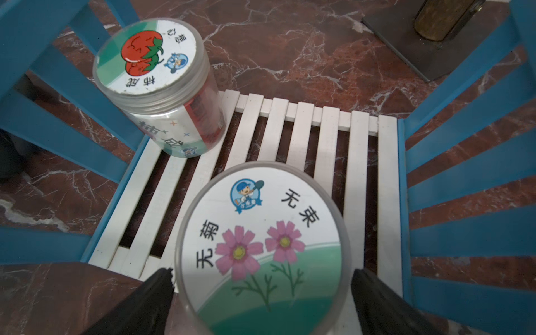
### how far ahead along the gripper direction is the tomato-lid jar seen at column 153, row 76
approximately 8.4 cm

### In this wrist-cam shot, is the tomato-lid jar seen at column 153, row 76 right of the fingers? Write 1 for yes and 0 for no.
0

### For alignment with the tomato-lid jar seen at column 153, row 76, how much vertical motion in the tool frame does the gripper need?
8.3 cm up

